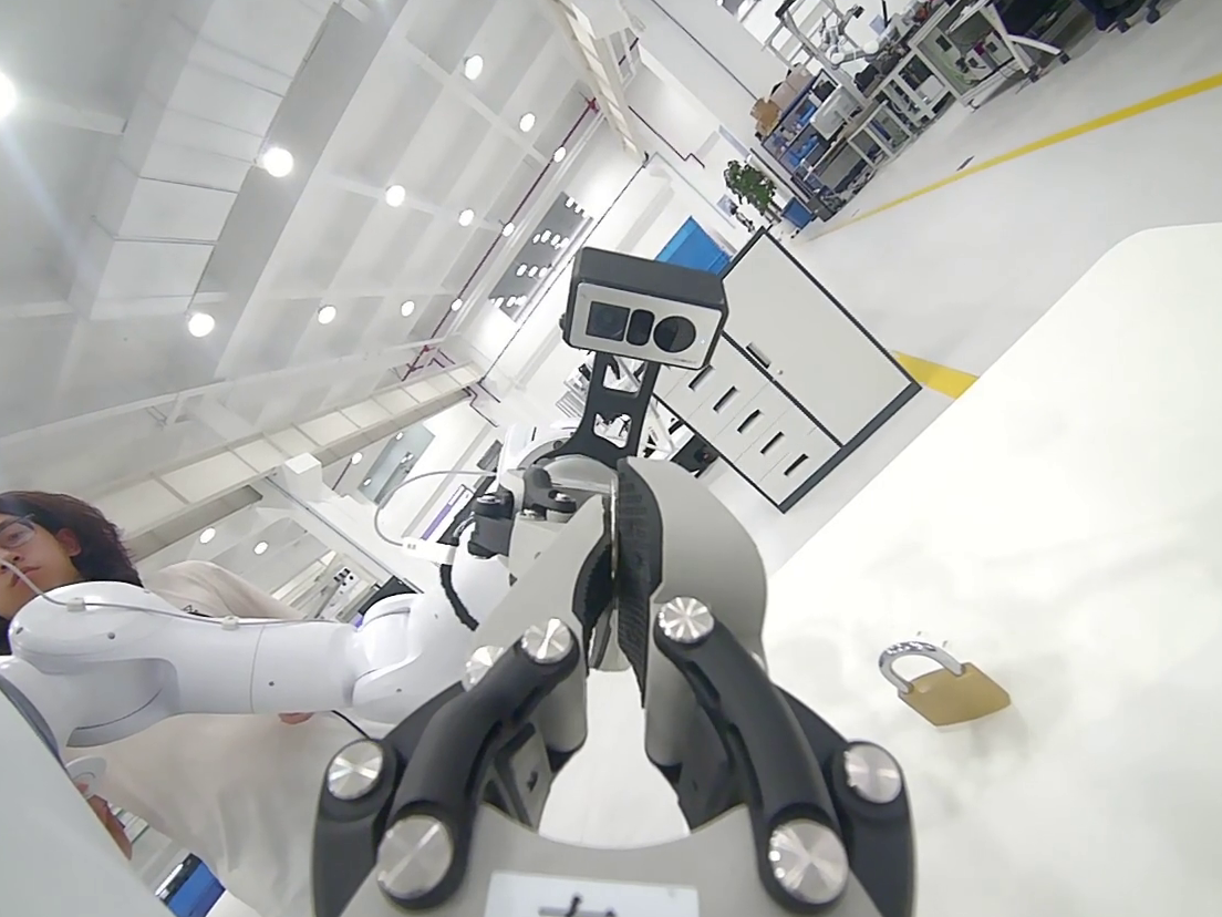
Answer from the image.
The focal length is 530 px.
Width of the padlock greater than 2.3 cm? Yes or no?
yes

Let me know the depth of the padlock. Tell me briefly.
Depth: 27.3 cm.

Could you estimate how far the table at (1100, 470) is from the camera? Tell me briefly.
The camera is 29.0 cm from the table.

